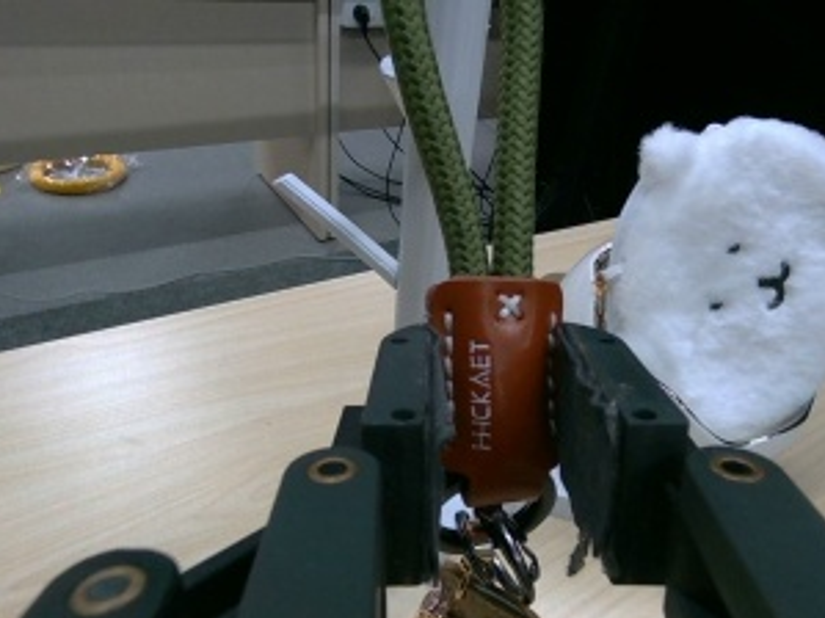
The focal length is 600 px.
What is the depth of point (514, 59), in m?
0.110
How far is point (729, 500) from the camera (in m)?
0.065
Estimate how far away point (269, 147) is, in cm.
198.3
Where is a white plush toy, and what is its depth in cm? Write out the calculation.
Position in the image: (749, 227)
Opposite edges: (692, 413), (782, 124)
Span in the image = sqrt((782 - 692)**2 + (413 - 124)**2) = 303 px
Real span ~ 13.4 cm
Distance = focal length * real span / span in the image = 600 * 13.4 / 303 = 26.5 cm
